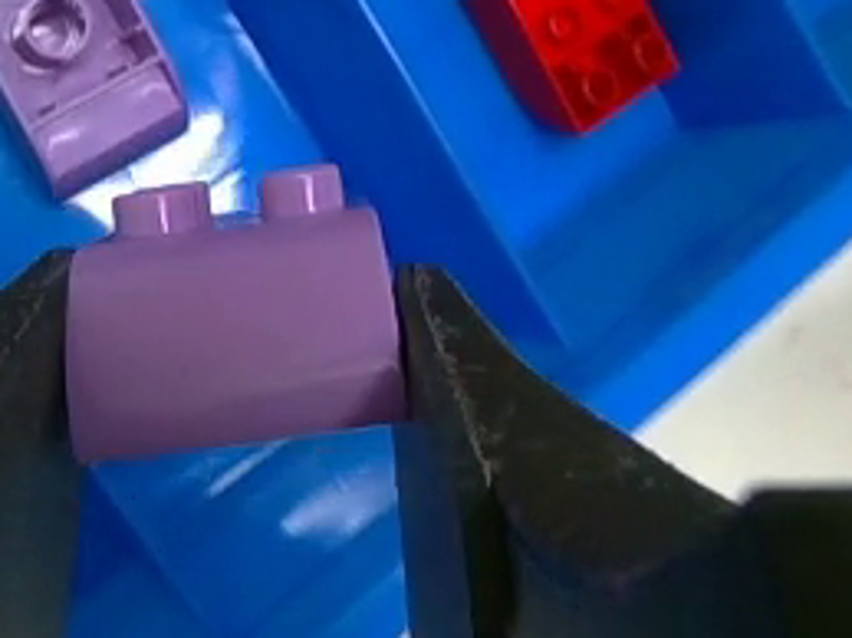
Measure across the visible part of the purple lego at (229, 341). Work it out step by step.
True span ≈ 2.4 cm
Opposite edges: (212, 219), (244, 444)
Span in the image = √((244 - 212)² + (444 - 219)²) = 227 px
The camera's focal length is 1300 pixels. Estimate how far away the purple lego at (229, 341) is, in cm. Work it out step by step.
Depth = focal length × true span / span in the image = 1300 × 2.4 / 227 = 13.7 cm
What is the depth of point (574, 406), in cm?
9.9
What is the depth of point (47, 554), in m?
0.119
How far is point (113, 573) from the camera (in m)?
0.243
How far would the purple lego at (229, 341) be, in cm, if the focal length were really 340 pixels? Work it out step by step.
Depth = focal length × true span / span in the image = 340 × 2.4 / 227 = 3.6 cm
